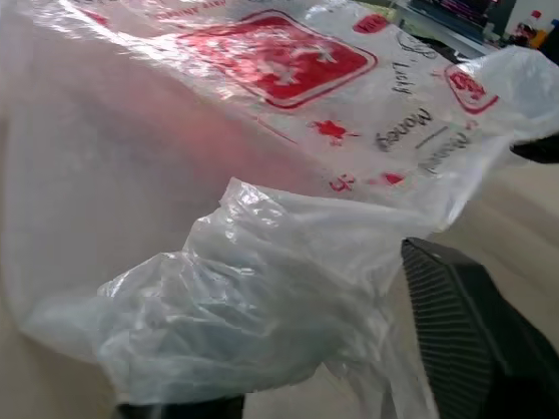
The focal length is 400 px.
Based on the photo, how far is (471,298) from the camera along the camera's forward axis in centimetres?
6.7

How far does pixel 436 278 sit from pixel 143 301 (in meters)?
0.056

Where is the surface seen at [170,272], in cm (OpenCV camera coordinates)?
(-2.1, 1.2, 7.7)

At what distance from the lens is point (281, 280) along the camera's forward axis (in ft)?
0.250

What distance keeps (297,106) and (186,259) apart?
0.102 meters

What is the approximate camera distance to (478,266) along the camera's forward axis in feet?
0.247

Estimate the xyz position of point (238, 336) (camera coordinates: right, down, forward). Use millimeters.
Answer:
(-7, 21, 65)

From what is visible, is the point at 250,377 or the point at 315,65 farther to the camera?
the point at 315,65

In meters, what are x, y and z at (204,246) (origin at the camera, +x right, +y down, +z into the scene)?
(-0.015, 0.007, 0.081)

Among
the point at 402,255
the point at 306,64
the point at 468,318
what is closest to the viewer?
the point at 468,318

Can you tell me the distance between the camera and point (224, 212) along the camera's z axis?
9.0 centimetres

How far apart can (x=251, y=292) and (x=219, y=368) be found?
1.4 cm

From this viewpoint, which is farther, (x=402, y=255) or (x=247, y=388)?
(x=402, y=255)

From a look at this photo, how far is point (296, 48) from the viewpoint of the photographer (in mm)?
197

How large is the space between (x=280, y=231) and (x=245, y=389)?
0.034 meters

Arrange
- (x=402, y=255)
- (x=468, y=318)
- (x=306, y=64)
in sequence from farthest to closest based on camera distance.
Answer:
(x=306, y=64), (x=402, y=255), (x=468, y=318)

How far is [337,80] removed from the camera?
0.180m

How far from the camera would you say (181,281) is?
74mm

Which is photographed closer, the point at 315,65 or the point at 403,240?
the point at 403,240

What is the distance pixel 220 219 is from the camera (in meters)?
0.089

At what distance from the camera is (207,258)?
78 mm

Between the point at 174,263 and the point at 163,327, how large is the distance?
1.7 cm

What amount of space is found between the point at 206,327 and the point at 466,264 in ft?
0.163
